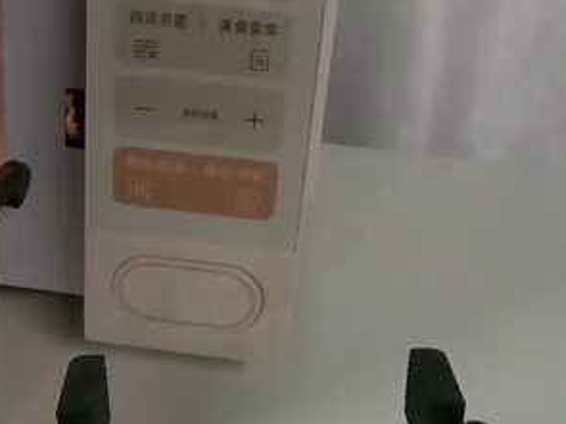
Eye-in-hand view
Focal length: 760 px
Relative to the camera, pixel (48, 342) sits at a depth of 12.6 inches.
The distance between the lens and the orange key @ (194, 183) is 10.6 inches.
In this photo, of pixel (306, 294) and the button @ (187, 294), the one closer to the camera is the button @ (187, 294).
